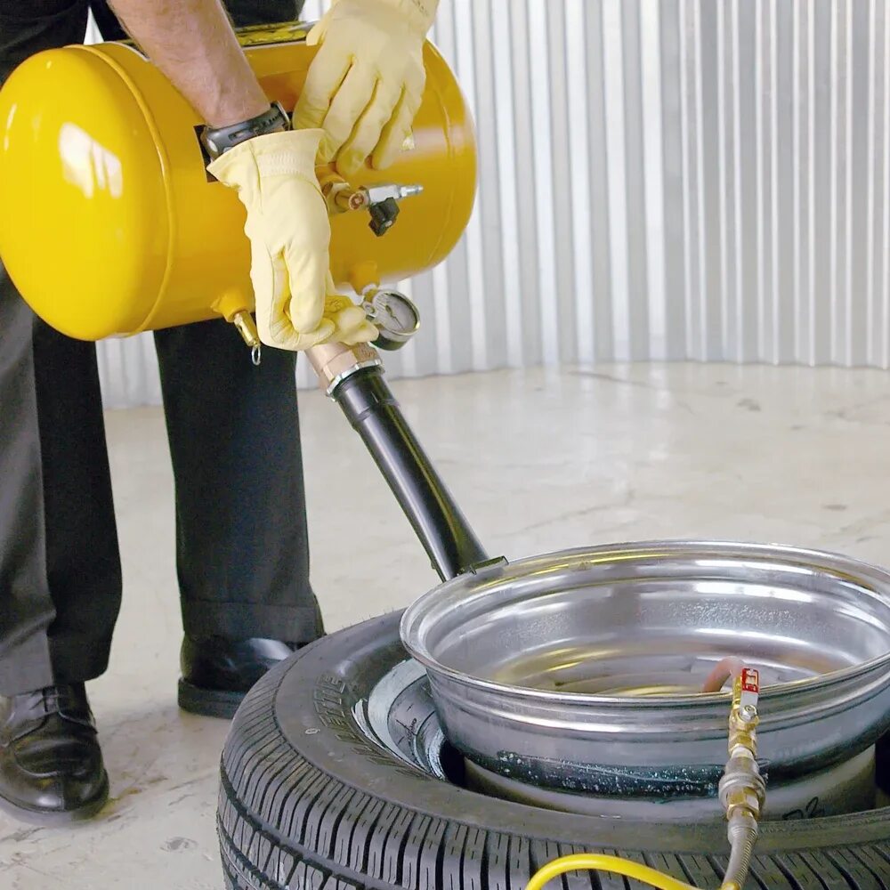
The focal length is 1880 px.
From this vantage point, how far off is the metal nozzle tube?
Close to 1.60 m.

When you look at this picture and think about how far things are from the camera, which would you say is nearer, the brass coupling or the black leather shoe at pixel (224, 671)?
That's the brass coupling.

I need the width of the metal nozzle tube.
About 0.04 m.

